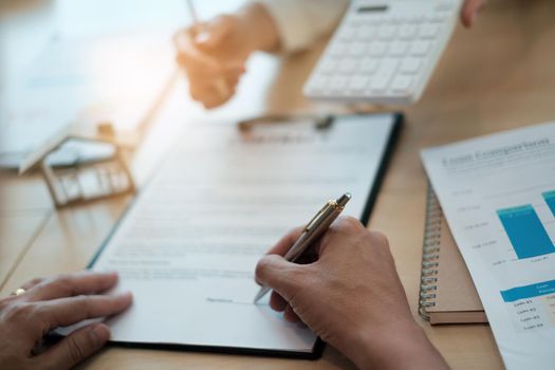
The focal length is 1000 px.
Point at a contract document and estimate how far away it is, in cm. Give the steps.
Pixel: (234, 228)
Edge pixels: (113, 340), (392, 114)
Apparent size = sqrt((392 - 113)^2 + (340 - 114)^2) = 359 px
Actual size ≈ 32.9 cm
Distance = focal length * actual size / apparent size = 1000 * 32.9 / 359 = 91.6 cm
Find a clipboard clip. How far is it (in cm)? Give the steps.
Pixel: (287, 119)
Edge pixels: (237, 123), (334, 118)
Apparent size = sqrt((334 - 237)^2 + (123 - 118)^2) = 97 px
Actual size ≈ 10.0 cm
Distance = focal length * actual size / apparent size = 1000 * 10.0 / 97 = 103.1 cm
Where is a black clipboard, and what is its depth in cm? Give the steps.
Pixel: (363, 220)
Edge pixels: (125, 347), (401, 125)
Apparent size = sqrt((401 - 125)^2 + (347 - 125)^2) = 354 px
Actual size ≈ 33.3 cm
Distance = focal length * actual size / apparent size = 1000 * 33.3 / 354 = 94.1 cm
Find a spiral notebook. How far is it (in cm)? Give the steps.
Pixel: (445, 275)
Edge pixels: (428, 186), (456, 322)
Apparent size = sqrt((456 - 428)^2 + (322 - 186)^2) = 139 px
Actual size ≈ 10.9 cm
Distance = focal length * actual size / apparent size = 1000 * 10.9 / 139 = 78.4 cm
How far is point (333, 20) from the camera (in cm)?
114.4
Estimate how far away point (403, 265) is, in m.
0.819
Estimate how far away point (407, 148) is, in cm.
94.3
